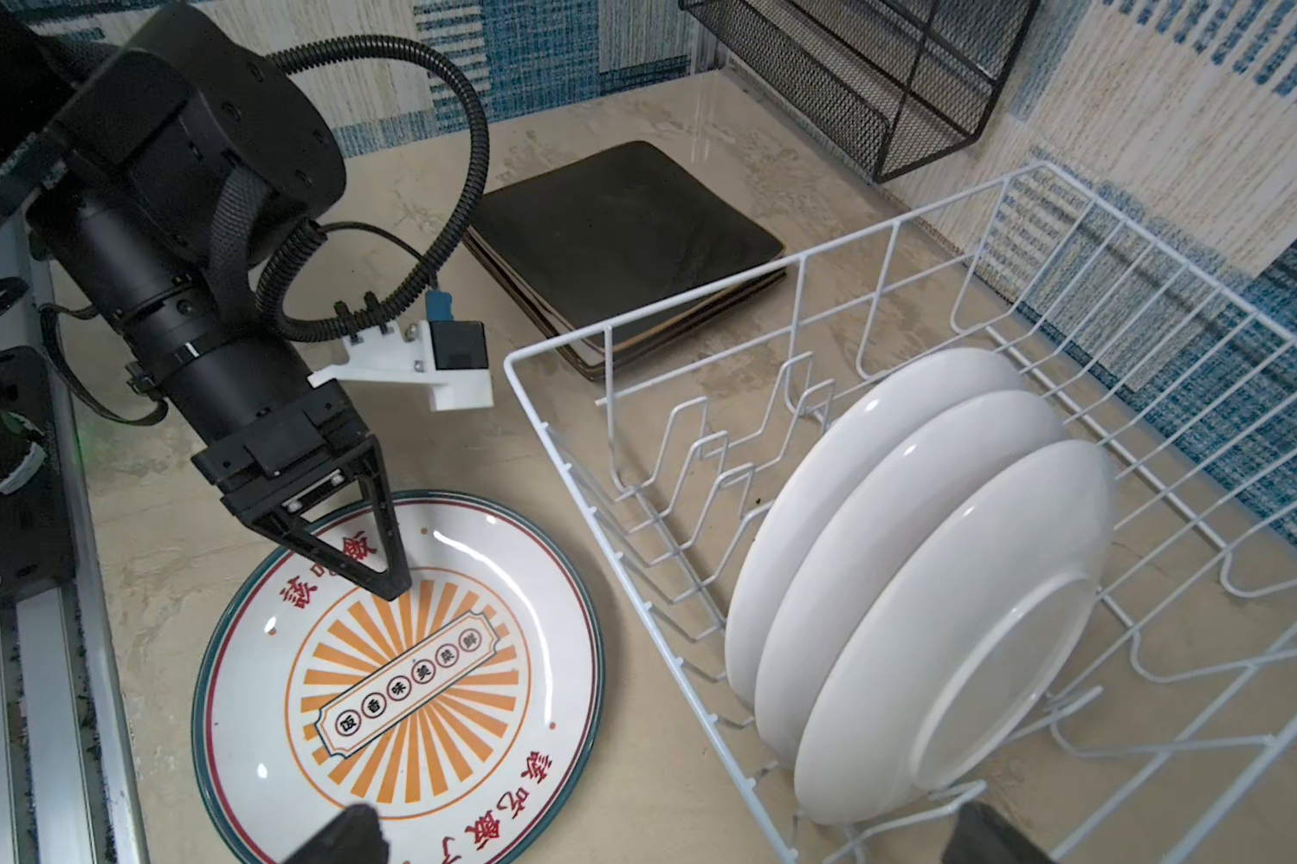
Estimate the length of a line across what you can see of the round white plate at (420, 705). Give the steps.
Real size ≈ 21.5 cm
Opposite edges: (211, 641), (589, 750)
Size in the image = √((589 - 211)² + (750 - 641)²) = 393 px
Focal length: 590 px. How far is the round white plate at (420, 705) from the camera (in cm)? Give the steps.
Depth = focal length · real size / size in the image = 590 · 21.5 / 393 = 32.3 cm
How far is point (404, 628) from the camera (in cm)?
34.5
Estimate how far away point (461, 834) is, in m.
0.288
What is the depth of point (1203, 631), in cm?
39.3
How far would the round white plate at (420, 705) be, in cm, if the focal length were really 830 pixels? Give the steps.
Depth = focal length · real size / size in the image = 830 · 21.5 / 393 = 45.4 cm
